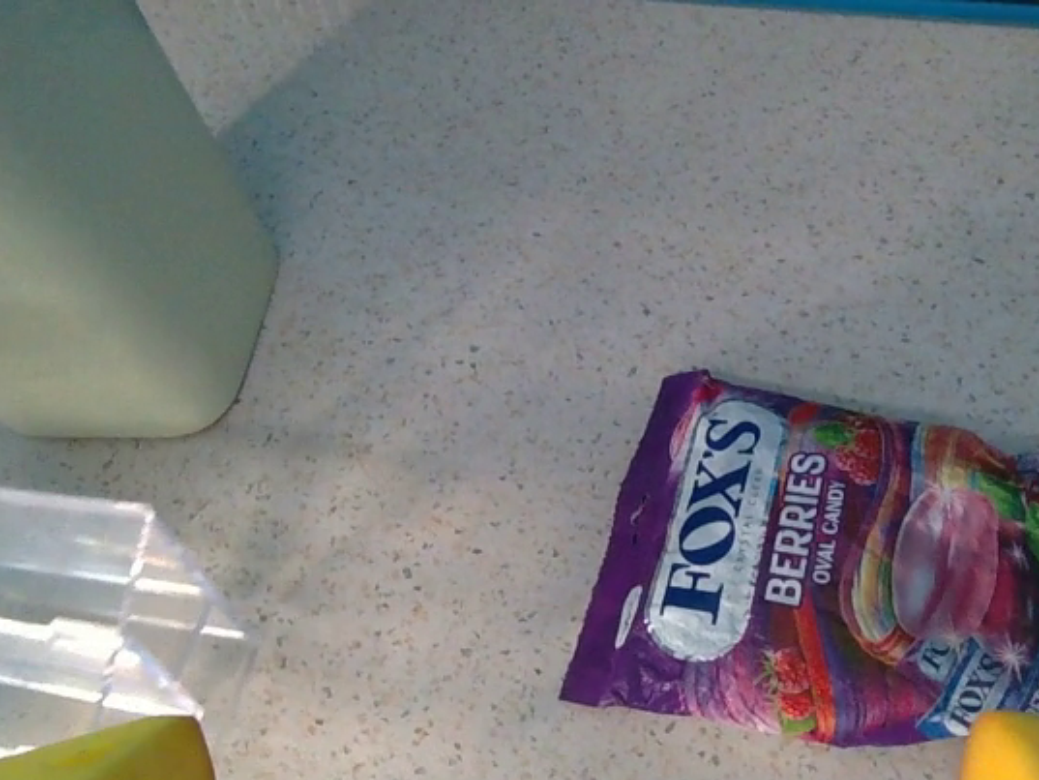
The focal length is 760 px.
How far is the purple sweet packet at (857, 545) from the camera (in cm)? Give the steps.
True size ~ 11.0 cm
Edge pixels: (816, 739), (885, 418)
Apparent size = sqrt((885 - 816)**2 + (739 - 418)**2) = 328 px
Depth = focal length * true size / apparent size = 760 * 11.0 / 328 = 25.5 cm
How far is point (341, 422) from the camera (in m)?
0.33
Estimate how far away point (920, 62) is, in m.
0.39
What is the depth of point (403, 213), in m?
0.38
